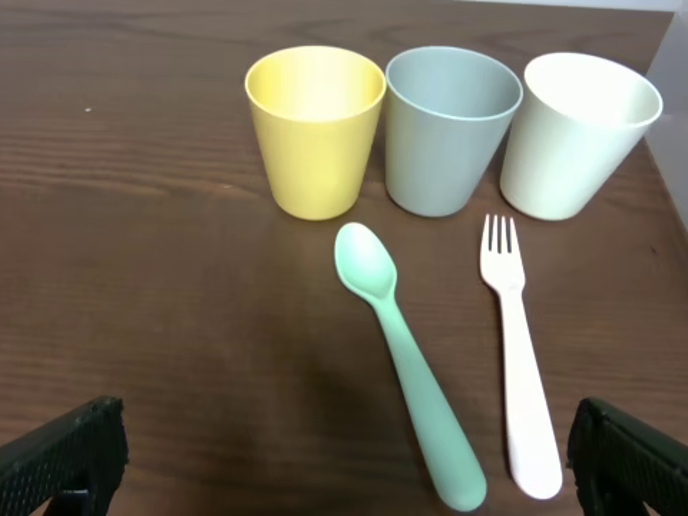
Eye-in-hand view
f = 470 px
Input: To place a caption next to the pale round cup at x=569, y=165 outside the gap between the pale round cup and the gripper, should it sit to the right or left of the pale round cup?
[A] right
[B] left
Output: [A] right
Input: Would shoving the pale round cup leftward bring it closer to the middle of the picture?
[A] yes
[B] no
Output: [A] yes
